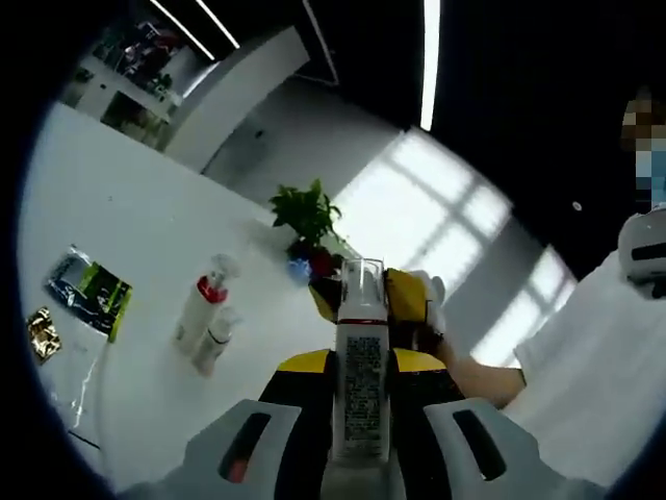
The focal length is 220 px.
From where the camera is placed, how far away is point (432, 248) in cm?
227.0

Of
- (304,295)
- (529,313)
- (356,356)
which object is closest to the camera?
(356,356)

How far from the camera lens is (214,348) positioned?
0.225 metres

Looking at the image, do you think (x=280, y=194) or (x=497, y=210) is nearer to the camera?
(x=280, y=194)

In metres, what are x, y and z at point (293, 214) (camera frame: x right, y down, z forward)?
(-0.271, -0.194, 0.966)

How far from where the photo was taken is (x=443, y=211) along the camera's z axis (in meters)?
2.274

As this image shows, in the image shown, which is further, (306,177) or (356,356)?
(306,177)

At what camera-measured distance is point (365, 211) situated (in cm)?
241.7

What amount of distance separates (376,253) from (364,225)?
334 millimetres

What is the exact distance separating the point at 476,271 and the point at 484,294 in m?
0.276

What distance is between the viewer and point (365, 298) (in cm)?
10.8

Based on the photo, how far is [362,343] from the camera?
101mm

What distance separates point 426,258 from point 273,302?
1964 millimetres

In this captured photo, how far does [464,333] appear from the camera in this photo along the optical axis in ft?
6.834

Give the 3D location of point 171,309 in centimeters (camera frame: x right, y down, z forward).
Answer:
(-31.0, 9.0, 27.1)

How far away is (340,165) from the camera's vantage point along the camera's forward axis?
2496mm

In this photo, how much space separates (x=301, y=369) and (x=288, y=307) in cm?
58.7

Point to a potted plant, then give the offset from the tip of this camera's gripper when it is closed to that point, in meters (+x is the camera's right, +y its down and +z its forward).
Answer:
[305, 214], offset (-0.218, -0.246, 0.858)
